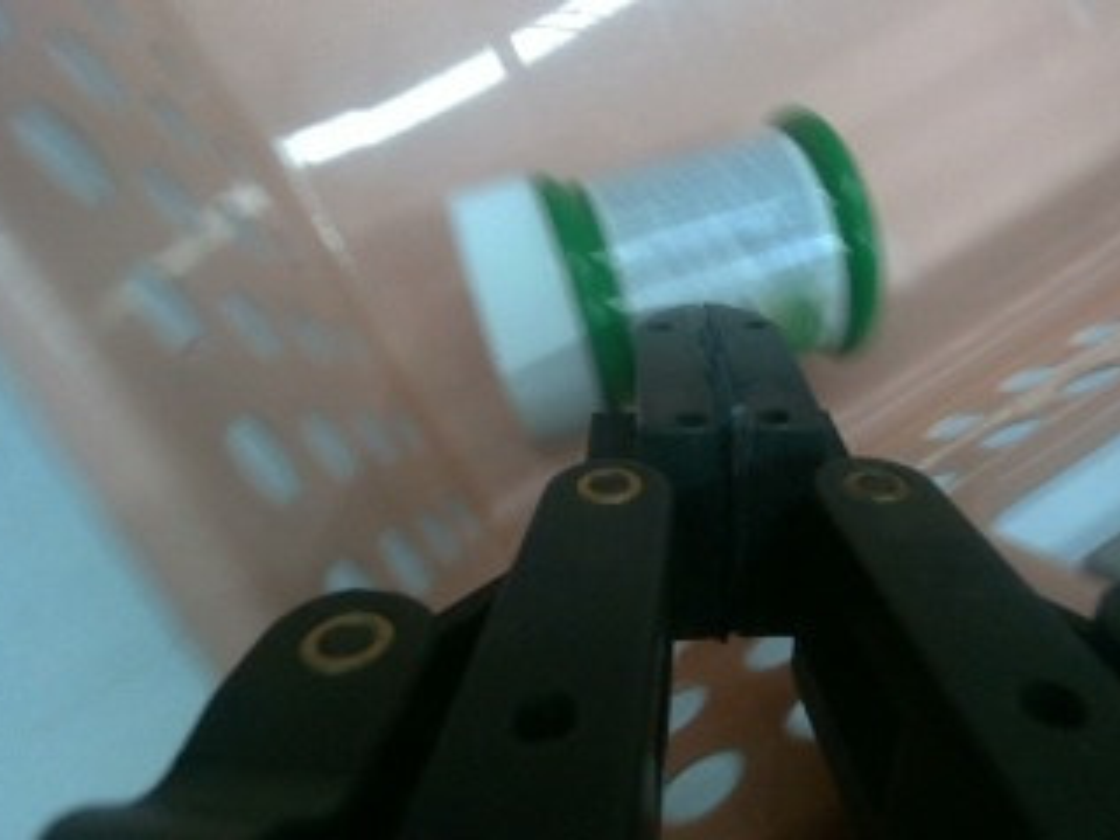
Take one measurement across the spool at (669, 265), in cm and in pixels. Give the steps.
True span ≈ 6.4 cm
Edge pixels: (483, 325), (867, 202)
Span in the image = √((867 - 483)² + (325 - 202)²) = 403 px
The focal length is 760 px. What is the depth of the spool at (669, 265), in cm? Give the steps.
Depth = focal length × true span / span in the image = 760 × 6.4 / 403 = 12.1 cm
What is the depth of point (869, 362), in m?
0.144
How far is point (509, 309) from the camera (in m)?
0.113
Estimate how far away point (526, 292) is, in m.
0.110
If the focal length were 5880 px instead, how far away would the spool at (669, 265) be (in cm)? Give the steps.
Depth = focal length × true span / span in the image = 5880 × 6.4 / 403 = 93.4 cm
